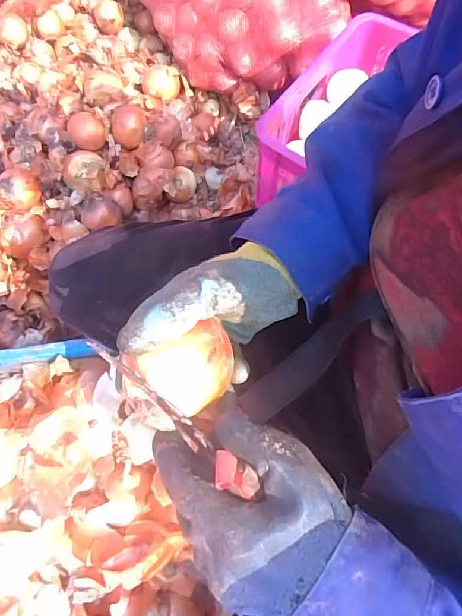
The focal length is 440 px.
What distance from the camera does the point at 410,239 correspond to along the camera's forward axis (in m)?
0.26

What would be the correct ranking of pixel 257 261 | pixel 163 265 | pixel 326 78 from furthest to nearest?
1. pixel 326 78
2. pixel 163 265
3. pixel 257 261

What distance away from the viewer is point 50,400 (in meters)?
0.52

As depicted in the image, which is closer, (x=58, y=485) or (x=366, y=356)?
(x=366, y=356)

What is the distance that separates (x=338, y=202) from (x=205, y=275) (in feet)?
0.38

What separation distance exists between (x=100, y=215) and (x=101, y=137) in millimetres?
165

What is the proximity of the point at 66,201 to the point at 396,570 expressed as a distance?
731mm

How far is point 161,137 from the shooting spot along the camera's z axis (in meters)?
0.84

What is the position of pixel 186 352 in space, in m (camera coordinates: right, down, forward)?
(-0.029, 0.025, 0.291)

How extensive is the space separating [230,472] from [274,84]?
866 millimetres

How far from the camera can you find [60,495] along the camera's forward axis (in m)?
0.49

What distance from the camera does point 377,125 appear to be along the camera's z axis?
1.056 ft

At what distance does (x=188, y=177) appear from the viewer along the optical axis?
87.1 cm

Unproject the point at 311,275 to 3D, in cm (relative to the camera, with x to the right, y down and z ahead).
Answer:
(5.8, -2.8, 32.5)

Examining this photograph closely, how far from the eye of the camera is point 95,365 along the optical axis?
54.3 cm

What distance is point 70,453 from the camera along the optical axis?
0.49 meters

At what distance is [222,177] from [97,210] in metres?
0.29

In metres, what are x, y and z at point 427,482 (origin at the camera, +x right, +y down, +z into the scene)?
(0.122, 0.104, 0.299)

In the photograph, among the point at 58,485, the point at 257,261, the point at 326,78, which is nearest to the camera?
the point at 257,261

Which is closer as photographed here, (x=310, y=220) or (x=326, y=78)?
(x=310, y=220)

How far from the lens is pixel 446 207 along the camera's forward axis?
9.06 inches

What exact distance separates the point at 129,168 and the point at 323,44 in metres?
0.48
